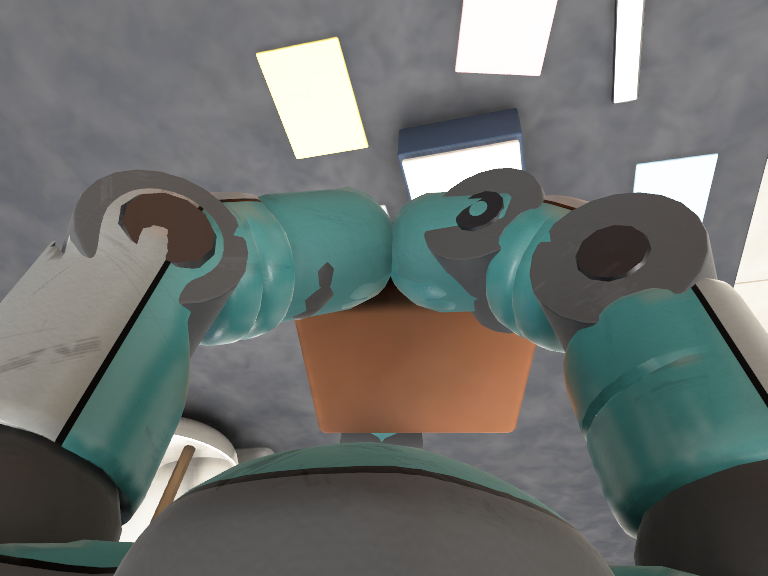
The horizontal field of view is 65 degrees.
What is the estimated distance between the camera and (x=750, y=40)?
0.401 metres

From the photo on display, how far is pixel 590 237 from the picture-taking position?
0.083 m

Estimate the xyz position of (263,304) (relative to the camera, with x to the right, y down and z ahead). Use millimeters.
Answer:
(-18, 2, 91)

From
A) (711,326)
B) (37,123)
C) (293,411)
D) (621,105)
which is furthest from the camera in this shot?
(293,411)

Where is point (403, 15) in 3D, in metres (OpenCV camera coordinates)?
(0.013, -0.180, 0.399)

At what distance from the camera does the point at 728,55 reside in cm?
40.9

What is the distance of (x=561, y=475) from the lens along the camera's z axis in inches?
34.29

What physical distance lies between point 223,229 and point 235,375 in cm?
66.2

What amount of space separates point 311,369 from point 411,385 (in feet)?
0.075

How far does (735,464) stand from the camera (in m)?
0.058

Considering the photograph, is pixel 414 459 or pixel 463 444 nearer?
pixel 414 459

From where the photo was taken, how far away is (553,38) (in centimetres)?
40.6

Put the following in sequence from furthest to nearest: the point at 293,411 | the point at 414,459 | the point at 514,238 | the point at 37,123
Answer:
the point at 293,411 → the point at 37,123 → the point at 514,238 → the point at 414,459

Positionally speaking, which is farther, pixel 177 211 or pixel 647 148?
pixel 647 148

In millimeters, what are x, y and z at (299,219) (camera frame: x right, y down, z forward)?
(-14, -11, 97)

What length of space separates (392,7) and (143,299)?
14.77 inches

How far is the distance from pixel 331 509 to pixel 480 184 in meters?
0.081

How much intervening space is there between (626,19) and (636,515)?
1.315ft

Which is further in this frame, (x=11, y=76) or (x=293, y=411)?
(x=293, y=411)

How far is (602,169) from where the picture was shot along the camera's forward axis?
1.579 feet

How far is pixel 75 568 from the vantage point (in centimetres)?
5.0

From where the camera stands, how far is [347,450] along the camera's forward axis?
0.126 feet

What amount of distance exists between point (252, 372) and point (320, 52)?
1.350 feet
